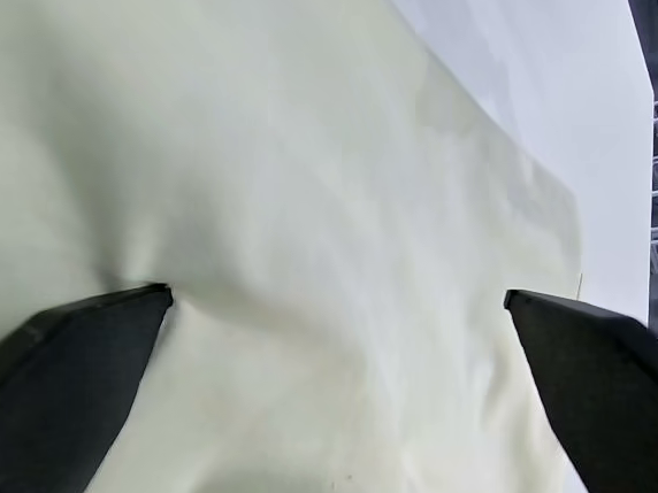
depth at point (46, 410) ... 60 mm
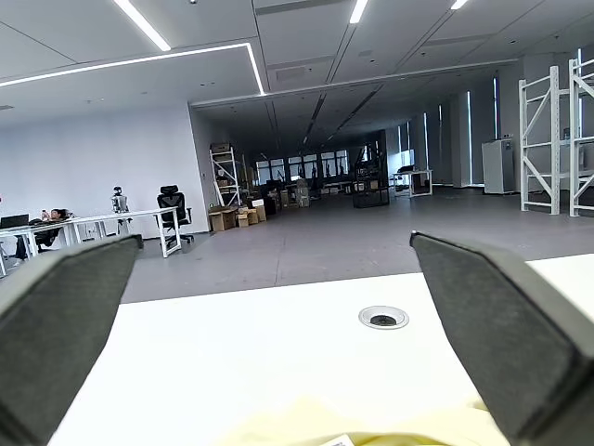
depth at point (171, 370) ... 343 mm
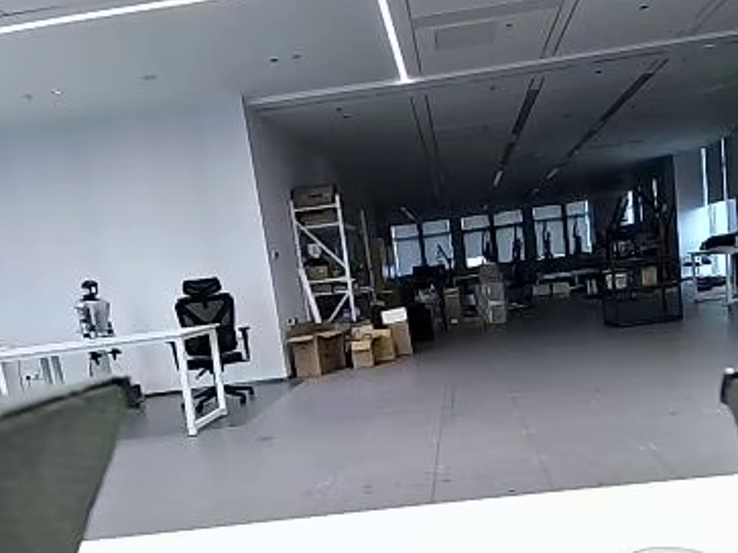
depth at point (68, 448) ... 85 mm
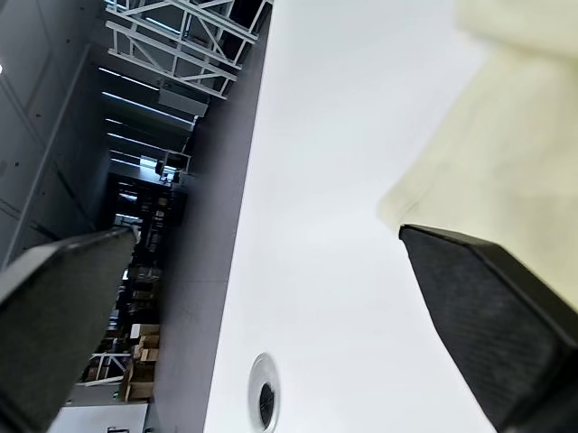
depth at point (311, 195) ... 333 mm
